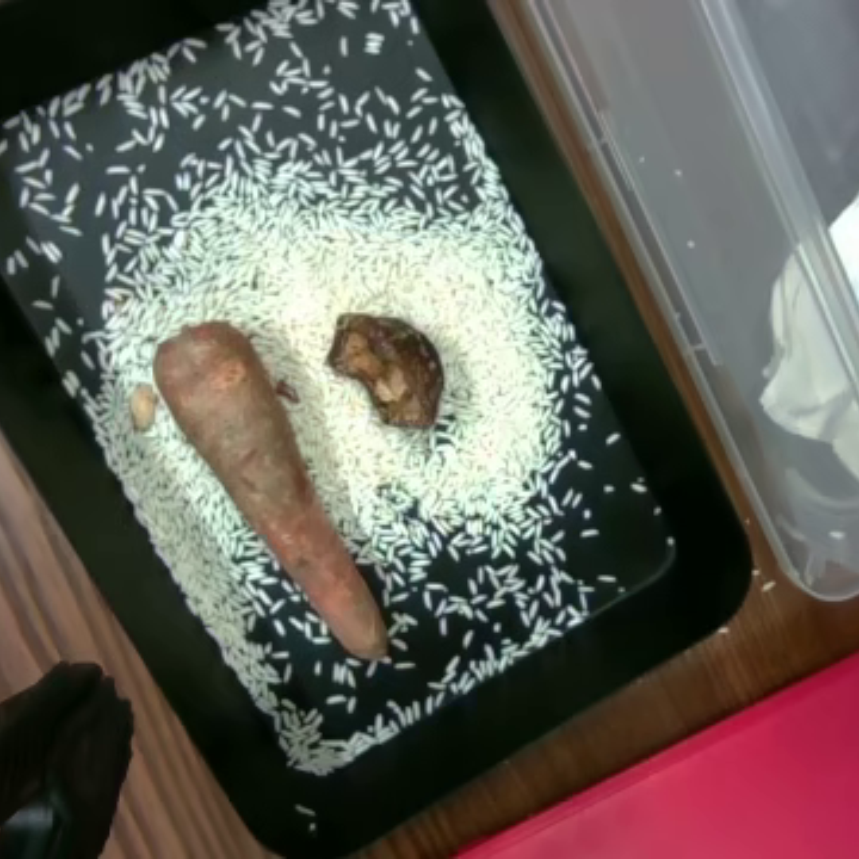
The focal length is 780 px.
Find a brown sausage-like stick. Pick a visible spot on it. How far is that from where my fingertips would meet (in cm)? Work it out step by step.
Where the fingertips would meet: at (489, 706), depth ~ 9.5 cm
Brown sausage-like stick: at (213, 378), depth ~ 23.3 cm
Ahead = object depth - fingertip depth = 23.3 - 9.5 = 13.8 cm
Right of the fingertips ~ -8.4 cm
Down from the fingertips ~ -5.0 cm
Distance = sqrt(ahead**2 + right**2 + down**2) = sqrt(13.8**2 + (-8.4)**2 + (-5.0)**2) = 16.9 cm
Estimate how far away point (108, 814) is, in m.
0.093
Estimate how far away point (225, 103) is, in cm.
26.1
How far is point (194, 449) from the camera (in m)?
0.264
